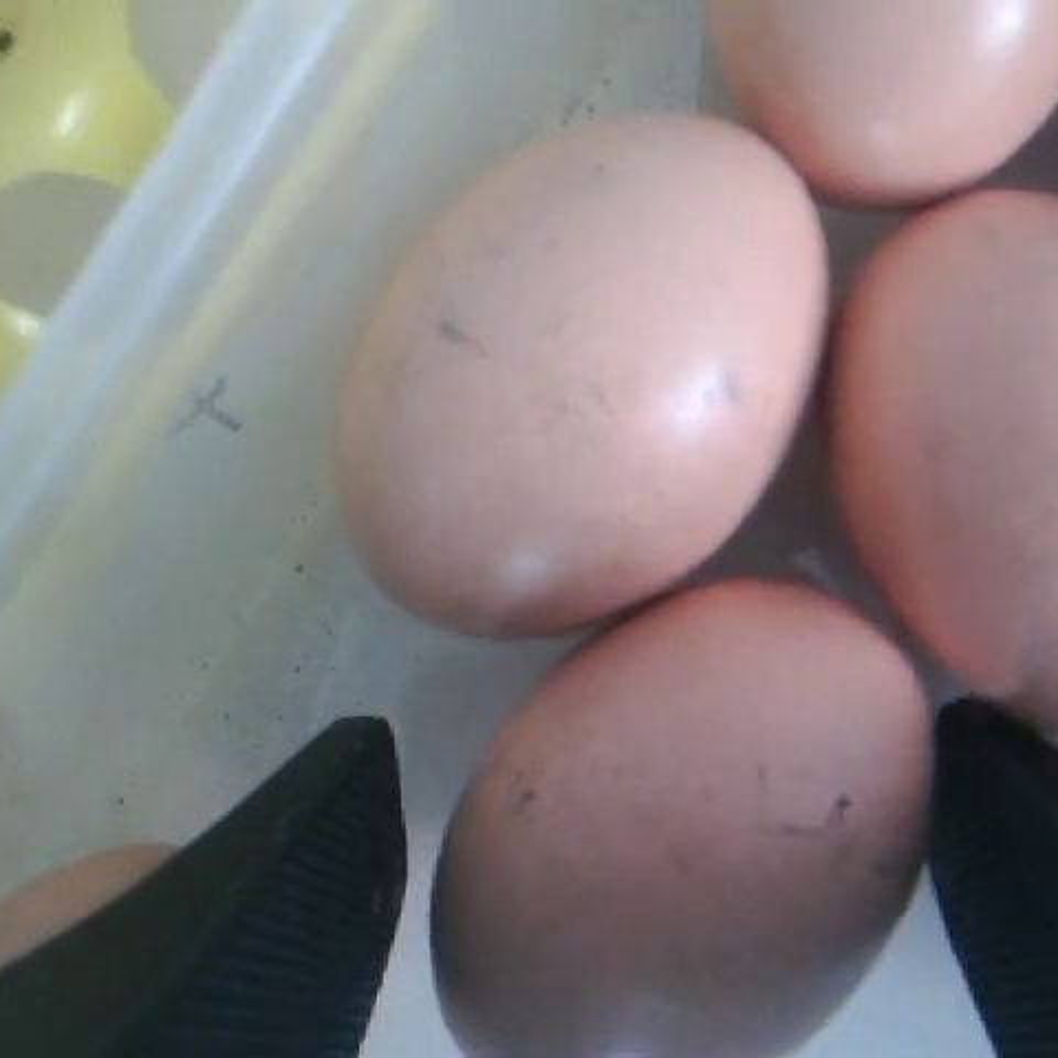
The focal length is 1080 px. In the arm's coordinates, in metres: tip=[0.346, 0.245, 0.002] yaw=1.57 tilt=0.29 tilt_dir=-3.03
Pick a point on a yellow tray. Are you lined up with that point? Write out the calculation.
Yellow tray: at (1, 133)
Where the gripper would land: (662, 792)
Offset right in the picture: about -0.065 m
Offset up in the picture: about 0.066 m
Picture right, in the arm's axes = (cos(yaw), sin(yaw)) = (cos(1.57), sin(1.57)) = (0.001, 1.000)
Picture up, in the arm's axes = (-sin(yaw), cos(yaw)) = (-1.000, 0.001)
Move = offset right * picture right + offset up * picture up = -0.065 * (0.001, 1.000) + 0.066 * (-1.000, 0.001) = (-0.066, -0.065) m
Goal = tip + move = (0.346, 0.245) + (-0.066, -0.065) = (0.280, 0.180) m
Distance to move = sqrt((-0.066)^2 + (-0.065)^2) = 0.093 m
Lined up (within 0.02 m)? 0.093 >= 0.02, so no
